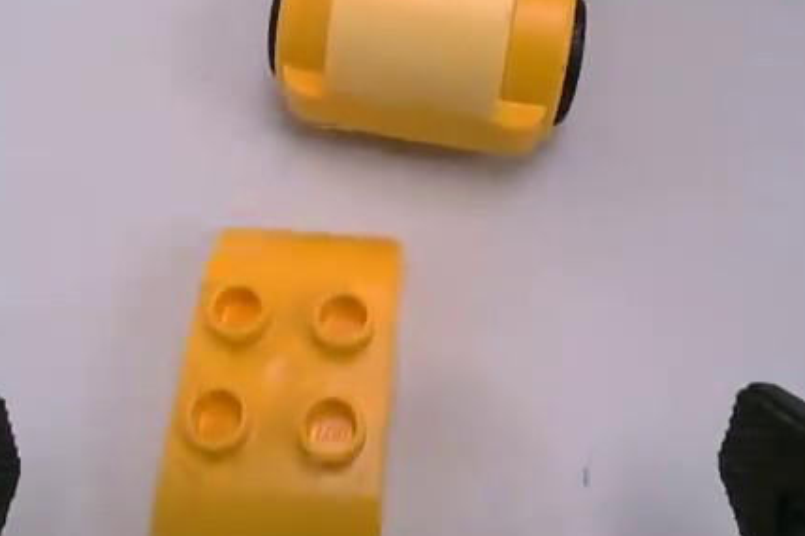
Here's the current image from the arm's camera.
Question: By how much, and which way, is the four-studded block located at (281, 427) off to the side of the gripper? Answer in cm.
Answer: Approximately 1.2 centimeters left.

